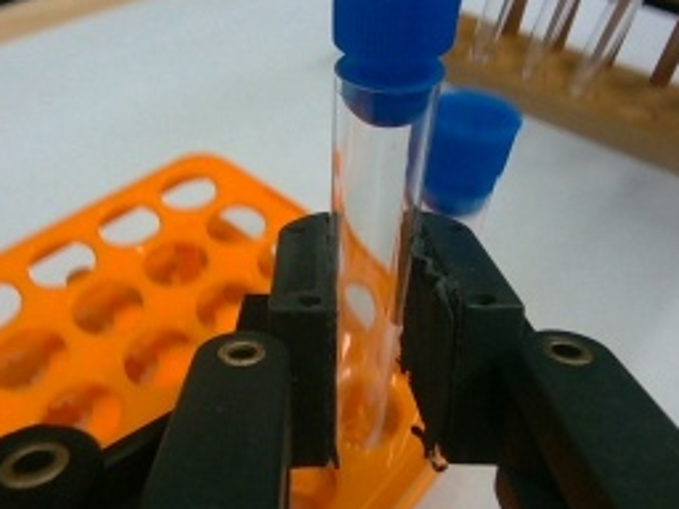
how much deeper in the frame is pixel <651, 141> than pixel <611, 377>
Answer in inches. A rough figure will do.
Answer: 9
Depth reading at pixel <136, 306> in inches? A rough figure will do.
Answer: 6
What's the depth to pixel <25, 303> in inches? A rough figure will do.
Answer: 6
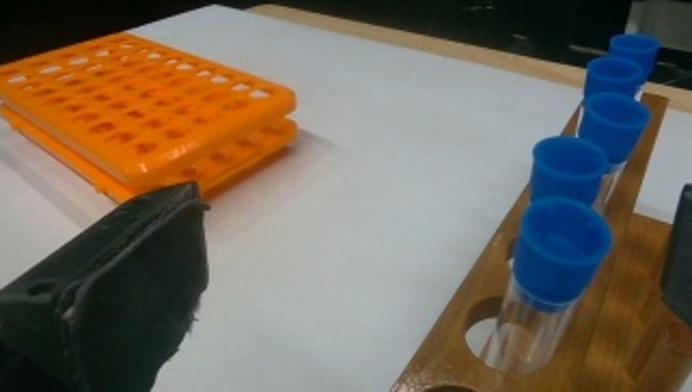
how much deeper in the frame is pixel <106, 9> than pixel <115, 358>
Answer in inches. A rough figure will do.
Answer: 42
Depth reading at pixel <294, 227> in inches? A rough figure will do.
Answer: 11
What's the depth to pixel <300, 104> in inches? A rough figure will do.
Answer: 16
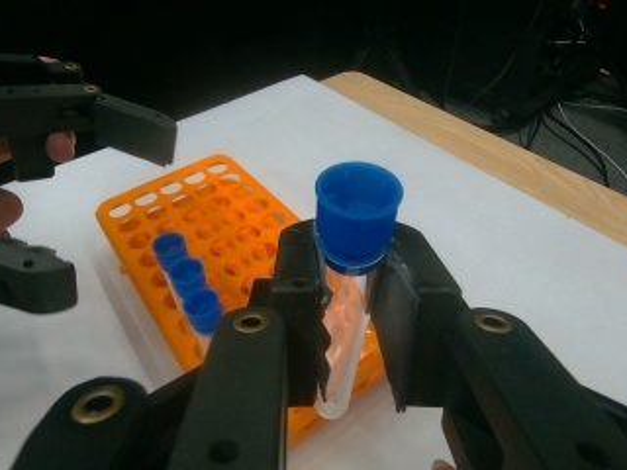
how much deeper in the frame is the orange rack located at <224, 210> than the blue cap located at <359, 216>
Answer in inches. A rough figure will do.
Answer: 10
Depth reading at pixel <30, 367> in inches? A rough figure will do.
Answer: 12
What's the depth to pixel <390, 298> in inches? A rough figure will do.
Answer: 3
